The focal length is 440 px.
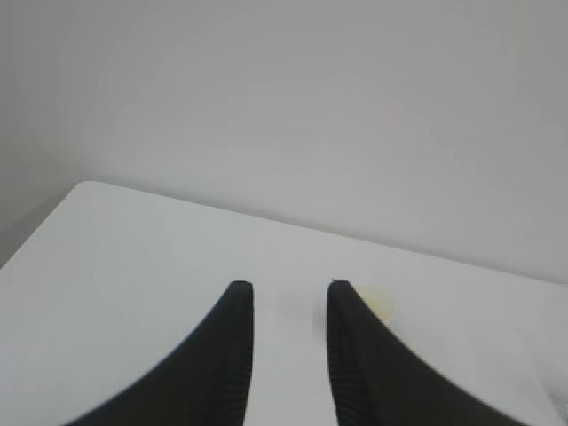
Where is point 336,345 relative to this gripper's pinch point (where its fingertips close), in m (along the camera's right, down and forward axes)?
(0.010, 0.002, -0.019)

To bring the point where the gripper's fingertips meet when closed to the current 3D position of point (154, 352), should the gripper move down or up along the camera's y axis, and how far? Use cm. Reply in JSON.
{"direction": "down", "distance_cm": 15.2}

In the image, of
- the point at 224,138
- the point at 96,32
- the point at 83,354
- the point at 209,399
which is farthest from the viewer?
the point at 224,138

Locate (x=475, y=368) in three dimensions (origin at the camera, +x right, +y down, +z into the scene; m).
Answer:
(0.273, 0.243, 0.630)

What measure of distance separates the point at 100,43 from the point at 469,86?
1.729ft

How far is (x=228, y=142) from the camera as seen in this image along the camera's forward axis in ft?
2.388

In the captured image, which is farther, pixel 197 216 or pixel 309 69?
pixel 197 216

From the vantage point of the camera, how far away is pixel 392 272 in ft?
2.551

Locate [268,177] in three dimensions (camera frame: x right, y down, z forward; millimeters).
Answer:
(-28, -36, 773)

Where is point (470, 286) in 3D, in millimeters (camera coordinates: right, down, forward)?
(341, 160, 804)

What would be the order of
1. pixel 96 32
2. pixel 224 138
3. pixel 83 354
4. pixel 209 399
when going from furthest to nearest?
pixel 224 138 > pixel 96 32 > pixel 83 354 > pixel 209 399

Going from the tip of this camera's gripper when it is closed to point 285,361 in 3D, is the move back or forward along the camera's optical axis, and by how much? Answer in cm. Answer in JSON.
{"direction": "forward", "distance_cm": 43.8}

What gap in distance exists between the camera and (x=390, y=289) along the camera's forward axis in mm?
738

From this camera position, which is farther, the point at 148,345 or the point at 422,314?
the point at 422,314

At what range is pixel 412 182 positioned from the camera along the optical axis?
759 mm

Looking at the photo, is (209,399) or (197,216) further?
(197,216)

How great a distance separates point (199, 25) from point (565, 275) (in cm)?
82.2

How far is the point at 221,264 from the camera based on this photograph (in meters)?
0.685

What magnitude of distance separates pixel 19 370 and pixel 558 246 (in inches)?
34.53

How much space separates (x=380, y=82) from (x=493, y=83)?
15.6cm

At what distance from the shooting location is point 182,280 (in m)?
0.635

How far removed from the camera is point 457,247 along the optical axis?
2.773 feet

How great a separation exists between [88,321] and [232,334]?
51.7 cm

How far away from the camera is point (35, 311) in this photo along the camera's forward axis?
1.732ft

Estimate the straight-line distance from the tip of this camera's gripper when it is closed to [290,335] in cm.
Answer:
50.4

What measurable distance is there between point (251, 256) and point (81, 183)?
0.332m

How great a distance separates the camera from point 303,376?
1.793 feet
